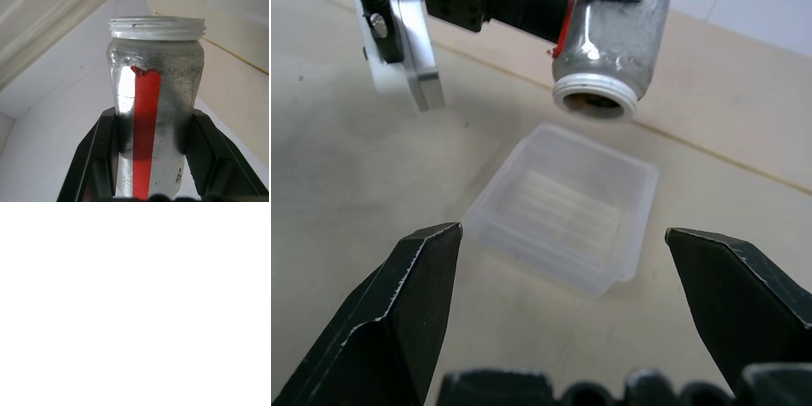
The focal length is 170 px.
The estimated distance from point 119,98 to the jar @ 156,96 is 17 mm.
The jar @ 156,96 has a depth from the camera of 65 mm.
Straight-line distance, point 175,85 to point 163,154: 36 mm.
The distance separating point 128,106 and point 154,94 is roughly 13 mm.
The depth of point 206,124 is 74 mm.
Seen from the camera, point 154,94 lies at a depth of 65 mm.
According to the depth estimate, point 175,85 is 65 mm from the camera.
